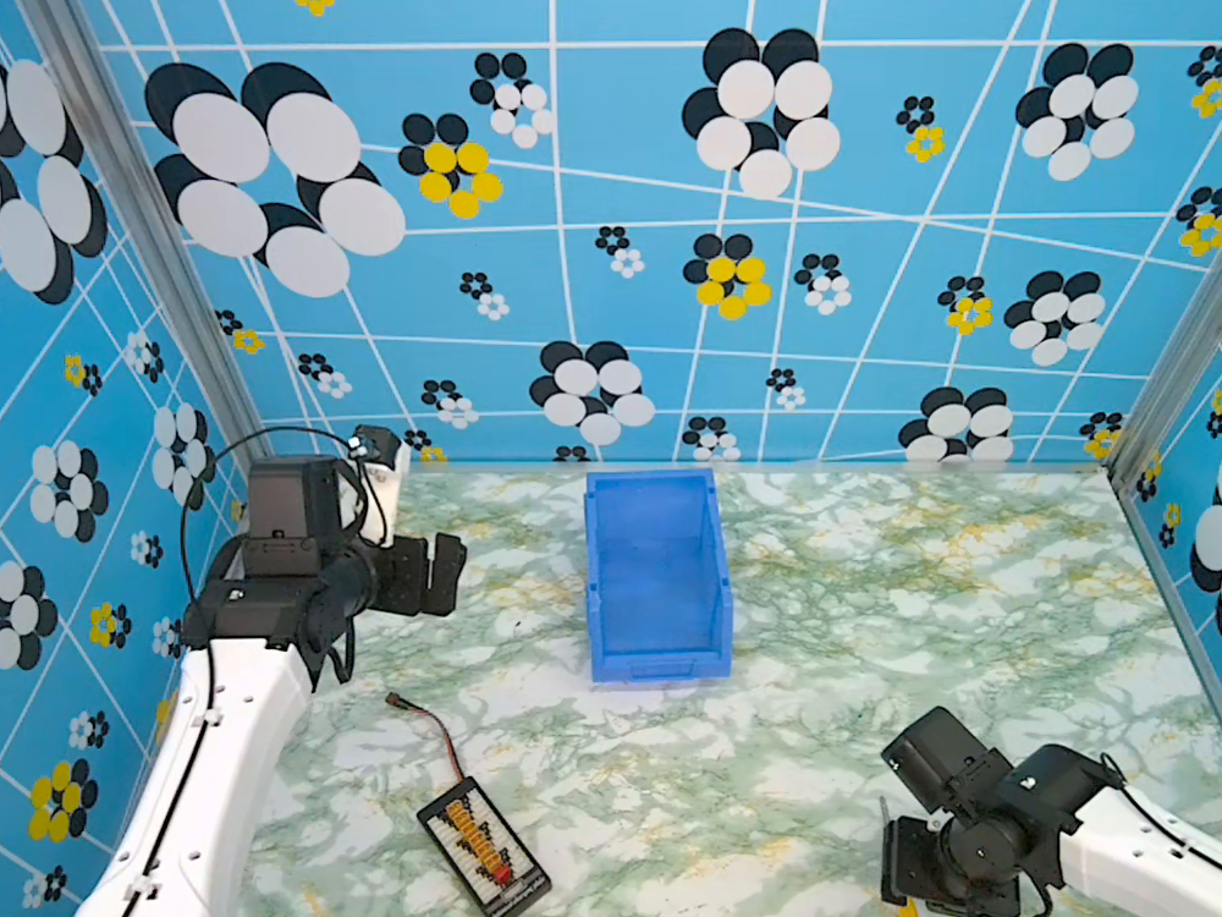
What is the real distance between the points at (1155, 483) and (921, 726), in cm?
73.8
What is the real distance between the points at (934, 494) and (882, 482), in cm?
6.8
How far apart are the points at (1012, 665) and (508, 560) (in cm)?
61.2
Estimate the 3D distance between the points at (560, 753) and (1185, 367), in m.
0.882
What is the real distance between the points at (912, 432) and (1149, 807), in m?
0.747
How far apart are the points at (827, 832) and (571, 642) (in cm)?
35.3
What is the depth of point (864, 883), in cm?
87.6
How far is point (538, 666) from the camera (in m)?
1.033
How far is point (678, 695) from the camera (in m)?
1.010
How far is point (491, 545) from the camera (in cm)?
115.0
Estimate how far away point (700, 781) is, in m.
0.943
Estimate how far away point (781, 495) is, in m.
1.200
